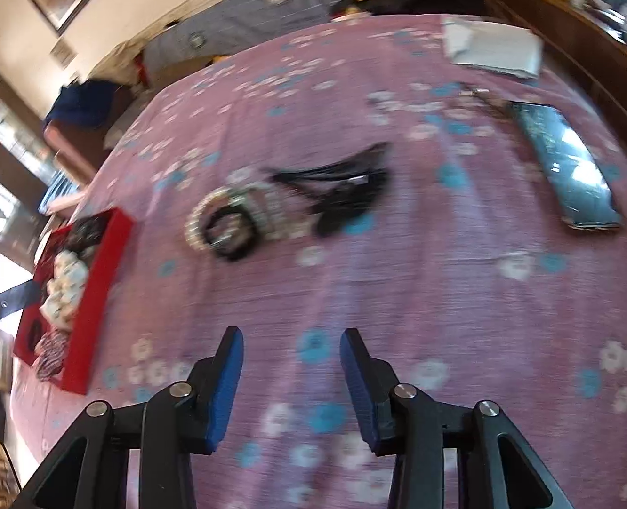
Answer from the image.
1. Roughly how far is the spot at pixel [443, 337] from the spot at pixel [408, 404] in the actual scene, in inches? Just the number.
4.1
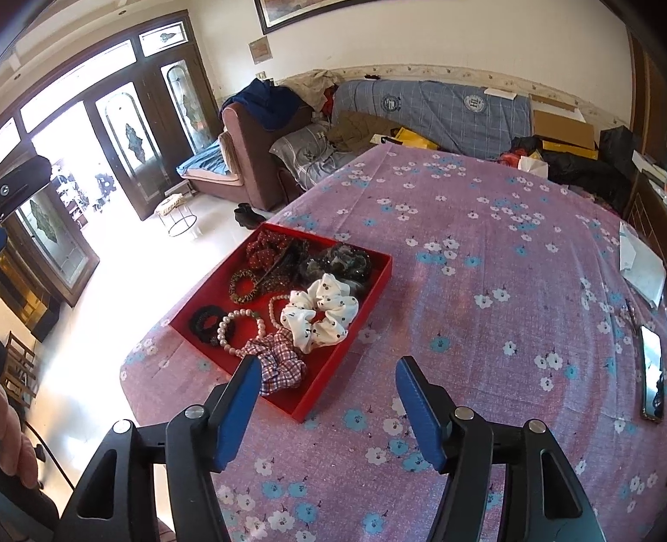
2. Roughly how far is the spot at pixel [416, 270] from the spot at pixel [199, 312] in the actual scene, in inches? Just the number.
12.9
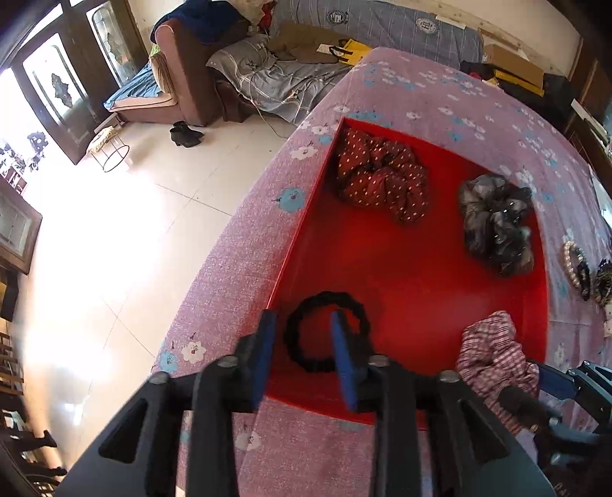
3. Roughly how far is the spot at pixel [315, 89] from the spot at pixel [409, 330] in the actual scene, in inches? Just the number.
48.6
